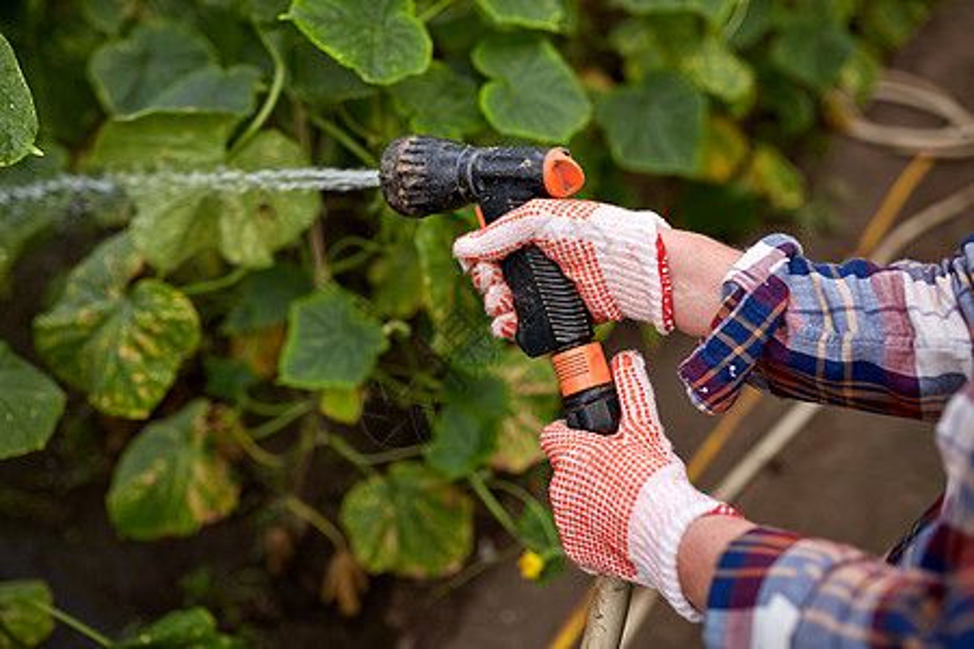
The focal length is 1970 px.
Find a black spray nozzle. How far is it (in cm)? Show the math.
Location: (472, 176)
Endpoints: (379, 174), (583, 176)
Span in pixels = sqrt((583 - 379)^2 + (176 - 174)^2) = 204 px
True span ≈ 13.1 cm
Distance = focal length * true span / span in pixels = 1970 * 13.1 / 204 = 126.5 cm
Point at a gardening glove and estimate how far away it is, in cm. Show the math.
Location: (626, 492)
Endpoints: (613, 360), (689, 619)
Span in pixels = sqrt((689 - 613)^2 + (619 - 360)^2) = 270 px
True span ≈ 16.5 cm
Distance = focal length * true span / span in pixels = 1970 * 16.5 / 270 = 120.4 cm
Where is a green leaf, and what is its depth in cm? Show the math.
Location: (226, 213)
Endpoints: (135, 239), (314, 193)
Span in pixels = sqrt((314 - 135)^2 + (239 - 193)^2) = 185 px
True span ≈ 15.9 cm
Distance = focal length * true span / span in pixels = 1970 * 15.9 / 185 = 169.3 cm
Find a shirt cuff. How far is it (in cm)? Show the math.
Location: (741, 325)
Endpoints: (700, 407), (782, 234)
Span in pixels = sqrt((782 - 700)^2 + (407 - 234)^2) = 191 px
True span ≈ 11.9 cm
Distance = focal length * true span / span in pixels = 1970 * 11.9 / 191 = 122.7 cm
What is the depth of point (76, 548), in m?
1.933
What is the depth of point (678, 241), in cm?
125.8
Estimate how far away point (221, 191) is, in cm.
168.8
